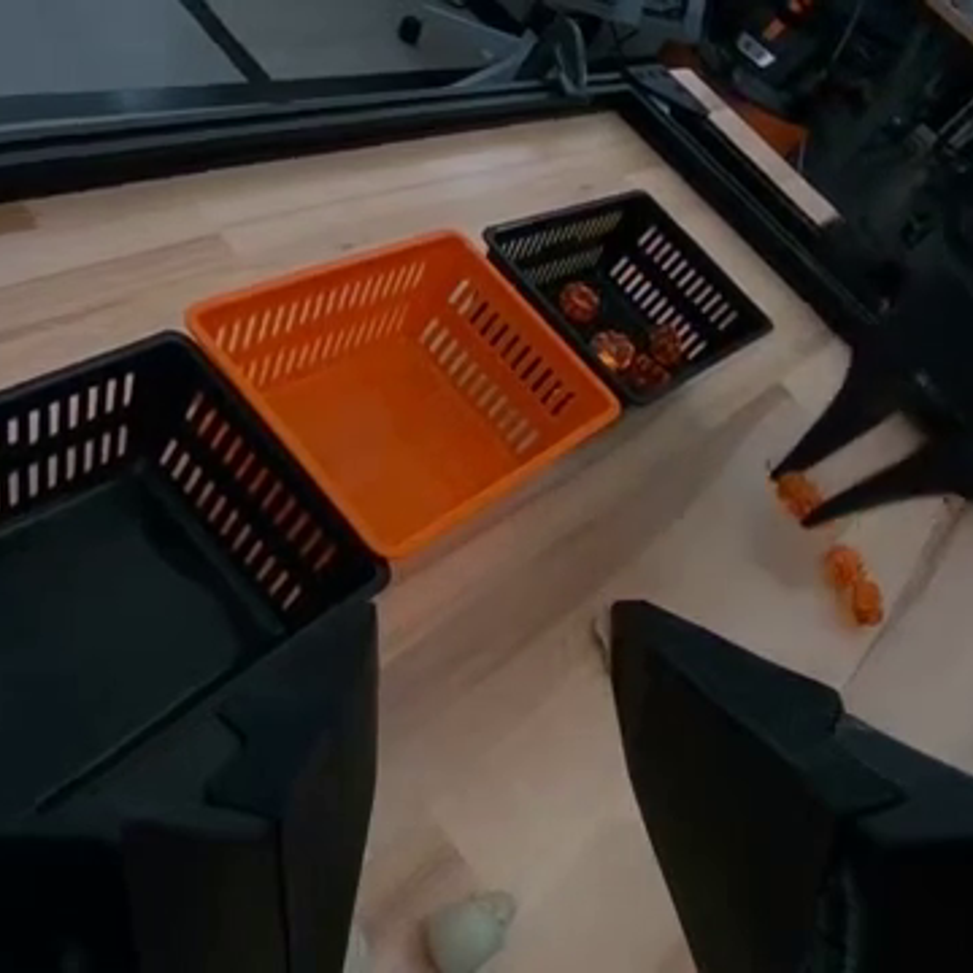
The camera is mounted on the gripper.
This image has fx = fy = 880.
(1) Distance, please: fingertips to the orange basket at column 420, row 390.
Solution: 12.1 inches
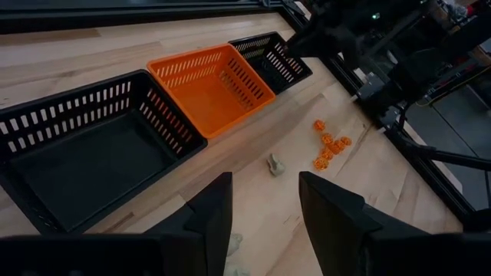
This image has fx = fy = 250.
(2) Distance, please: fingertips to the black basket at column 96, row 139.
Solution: 9.2 inches
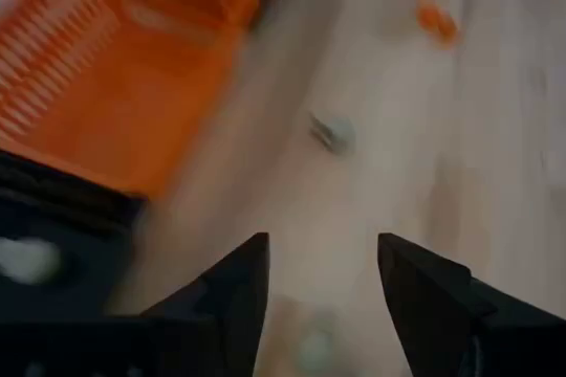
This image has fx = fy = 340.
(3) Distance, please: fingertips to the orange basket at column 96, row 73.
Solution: 8.8 inches
